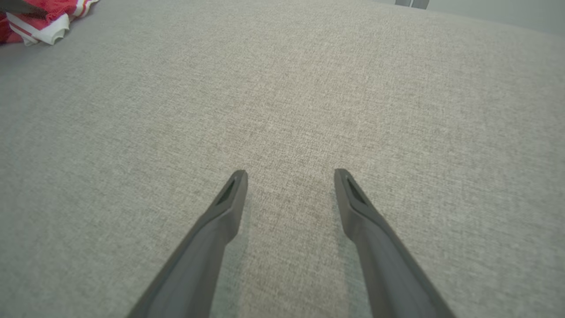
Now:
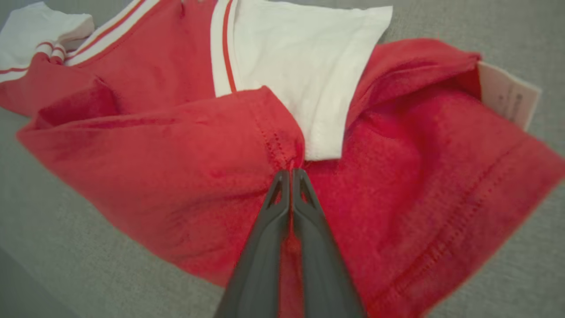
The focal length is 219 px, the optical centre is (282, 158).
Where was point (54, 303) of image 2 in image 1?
out of view
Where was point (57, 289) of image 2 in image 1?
out of view
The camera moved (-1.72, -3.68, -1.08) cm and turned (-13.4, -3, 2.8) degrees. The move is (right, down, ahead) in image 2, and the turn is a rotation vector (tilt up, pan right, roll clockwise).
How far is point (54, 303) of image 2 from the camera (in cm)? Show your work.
Same point in image 1: out of view, so can't triangulate
Estimated depth ≈ 15.2 cm
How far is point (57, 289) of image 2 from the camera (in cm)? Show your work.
Same point in image 1: out of view, so can't triangulate
Estimated depth ≈ 15.2 cm
